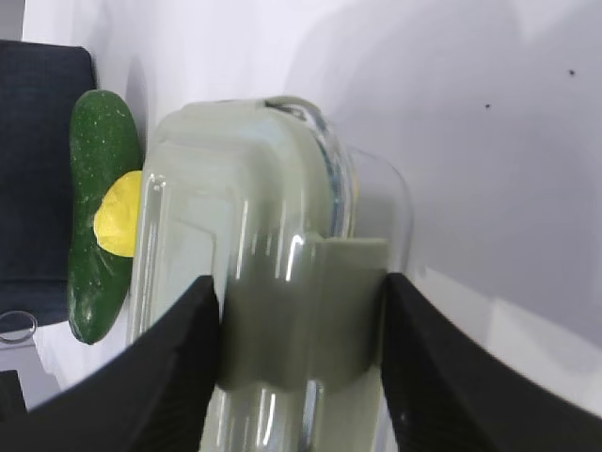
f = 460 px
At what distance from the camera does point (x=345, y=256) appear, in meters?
Roughly 0.10 meters from the viewpoint.
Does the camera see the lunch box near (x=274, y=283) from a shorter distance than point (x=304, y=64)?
Yes
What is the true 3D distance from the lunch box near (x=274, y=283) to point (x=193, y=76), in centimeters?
Roughly 21 centimeters in a straight line.
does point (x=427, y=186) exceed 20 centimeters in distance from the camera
No
